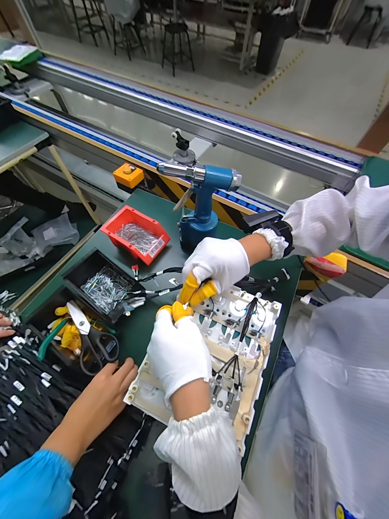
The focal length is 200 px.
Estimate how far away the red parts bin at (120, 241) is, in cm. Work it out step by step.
Endpoints: (110, 218), (162, 250)
True size ≈ 17.5 cm
Apparent size = √((162 − 110)² + (250 − 218)²) = 61 px
Depth = focal length × true size / apparent size = 200 × 17.5 / 61 = 57.4 cm
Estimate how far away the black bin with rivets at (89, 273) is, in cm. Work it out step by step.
Endpoints: (69, 270), (123, 315)
True size ≈ 17.6 cm
Apparent size = √((123 − 69)² + (315 − 270)²) = 70 px
Depth = focal length × true size / apparent size = 200 × 17.6 / 70 = 50.3 cm
